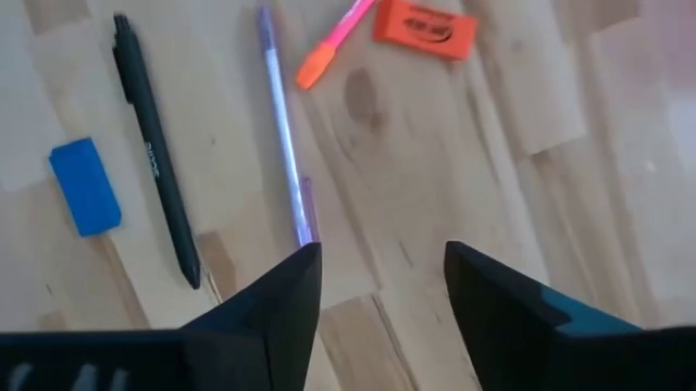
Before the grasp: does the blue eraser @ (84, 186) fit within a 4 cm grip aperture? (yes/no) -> yes
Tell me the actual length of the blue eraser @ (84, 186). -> About 5.0 cm, I think.
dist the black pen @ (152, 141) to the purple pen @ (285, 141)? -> roughly 6.8 cm
